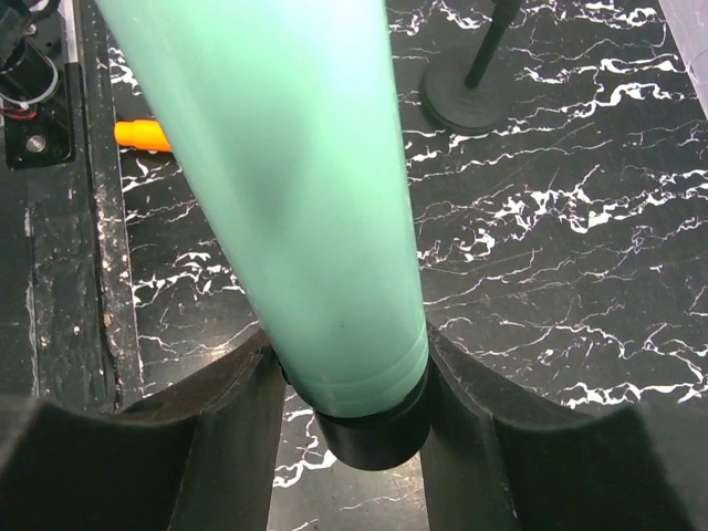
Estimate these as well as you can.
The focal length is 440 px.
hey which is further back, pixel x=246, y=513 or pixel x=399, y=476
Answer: pixel x=399, y=476
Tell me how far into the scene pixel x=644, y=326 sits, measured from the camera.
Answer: roughly 47.2 centimeters
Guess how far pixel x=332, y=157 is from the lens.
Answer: roughly 7.0 centimeters
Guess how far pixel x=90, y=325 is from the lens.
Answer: roughly 44.7 centimeters
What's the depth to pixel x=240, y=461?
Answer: roughly 8.3 centimeters
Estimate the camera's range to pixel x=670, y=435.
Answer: roughly 3.3 centimeters
